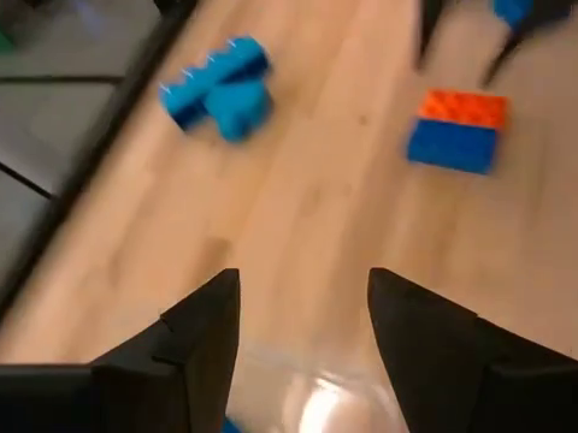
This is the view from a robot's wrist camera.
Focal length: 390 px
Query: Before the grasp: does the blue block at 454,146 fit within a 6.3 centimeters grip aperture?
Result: Yes.
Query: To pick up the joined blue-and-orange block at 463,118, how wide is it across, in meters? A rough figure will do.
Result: 0.06 meters.
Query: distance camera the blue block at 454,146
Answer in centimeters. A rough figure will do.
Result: 30 centimeters.
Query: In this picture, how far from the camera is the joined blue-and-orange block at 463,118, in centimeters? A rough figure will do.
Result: 31 centimeters.
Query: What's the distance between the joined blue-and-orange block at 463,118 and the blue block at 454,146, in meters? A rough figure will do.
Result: 0.03 meters.
